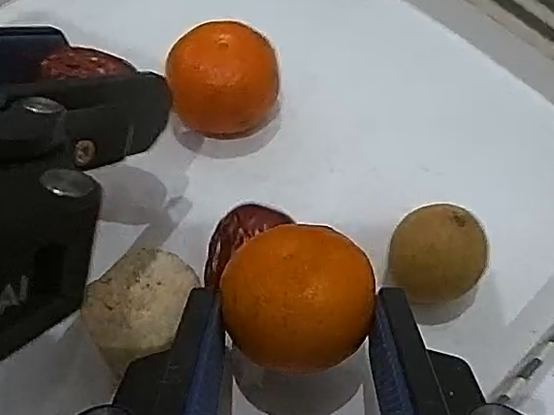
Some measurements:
The span of the brown round fruit near (439, 240) from edge to edge is 2.4 centimeters.
Between the small orange near (219, 70) and the brown round fruit near (439, 240), the one that lies farther from the camera is the small orange.
